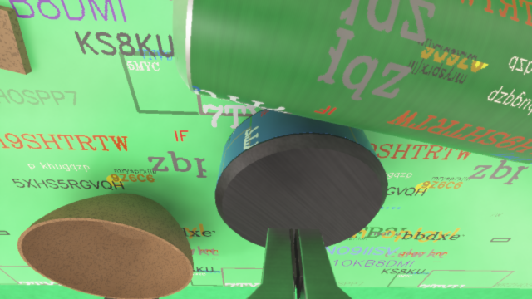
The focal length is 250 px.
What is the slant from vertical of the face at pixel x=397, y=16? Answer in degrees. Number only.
63
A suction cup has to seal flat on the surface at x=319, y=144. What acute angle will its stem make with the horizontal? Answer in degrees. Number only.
46
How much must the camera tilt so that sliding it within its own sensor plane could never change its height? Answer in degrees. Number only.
39
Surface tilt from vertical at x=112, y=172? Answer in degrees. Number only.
90
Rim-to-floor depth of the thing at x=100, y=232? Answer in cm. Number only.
3.4
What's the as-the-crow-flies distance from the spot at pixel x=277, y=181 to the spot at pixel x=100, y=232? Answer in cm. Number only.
15.3
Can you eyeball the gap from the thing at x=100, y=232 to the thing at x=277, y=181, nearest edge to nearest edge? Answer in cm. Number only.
3.2
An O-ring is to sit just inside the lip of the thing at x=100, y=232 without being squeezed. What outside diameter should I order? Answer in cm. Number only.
9.3
